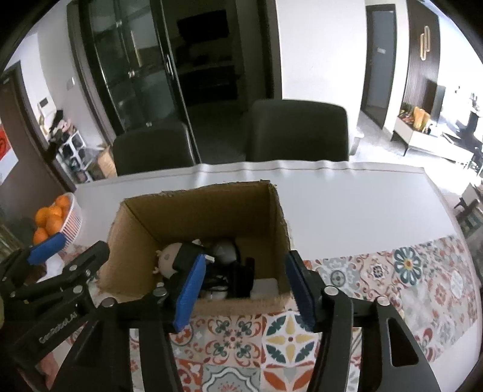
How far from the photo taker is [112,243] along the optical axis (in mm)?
210

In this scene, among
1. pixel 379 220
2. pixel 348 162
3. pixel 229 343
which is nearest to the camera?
pixel 229 343

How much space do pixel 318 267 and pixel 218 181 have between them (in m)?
0.323

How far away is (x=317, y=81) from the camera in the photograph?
947mm

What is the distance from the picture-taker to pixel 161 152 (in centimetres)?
56.1

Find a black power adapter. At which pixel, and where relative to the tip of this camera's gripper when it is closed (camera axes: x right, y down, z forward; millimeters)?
(187,252), offset (-90, 33, 147)

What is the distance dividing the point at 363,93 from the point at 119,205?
385.3 centimetres

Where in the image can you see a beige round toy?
(168, 258)

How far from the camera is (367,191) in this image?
406 millimetres

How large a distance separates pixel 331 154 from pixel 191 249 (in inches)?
22.90

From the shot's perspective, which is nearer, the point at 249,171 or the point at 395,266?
the point at 395,266

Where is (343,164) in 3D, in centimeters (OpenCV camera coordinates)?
(28.9, -12.8, 48.0)

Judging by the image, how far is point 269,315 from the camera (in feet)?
0.864

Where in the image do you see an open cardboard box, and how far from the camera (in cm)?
[196,217], 28.7 cm

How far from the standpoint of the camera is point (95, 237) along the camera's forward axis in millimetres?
404

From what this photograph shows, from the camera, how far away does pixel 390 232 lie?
1.056 ft

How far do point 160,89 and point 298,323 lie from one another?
5.178ft

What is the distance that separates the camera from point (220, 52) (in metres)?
1.978

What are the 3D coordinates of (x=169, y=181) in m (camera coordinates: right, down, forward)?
(-0.219, -0.075, 0.510)

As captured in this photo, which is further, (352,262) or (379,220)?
(379,220)
